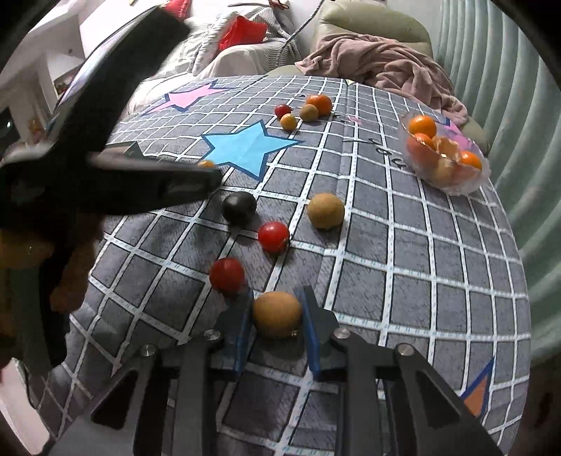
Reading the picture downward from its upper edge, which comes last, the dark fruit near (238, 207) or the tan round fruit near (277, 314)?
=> The tan round fruit.
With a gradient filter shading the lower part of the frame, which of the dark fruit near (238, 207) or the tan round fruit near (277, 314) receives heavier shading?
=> The tan round fruit.
